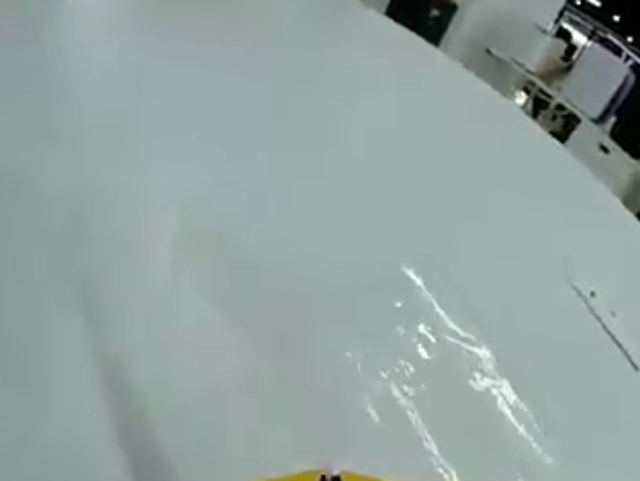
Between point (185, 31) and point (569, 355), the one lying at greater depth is point (185, 31).
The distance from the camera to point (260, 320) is 0.235 m.
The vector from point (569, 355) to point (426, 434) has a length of 0.193 m.
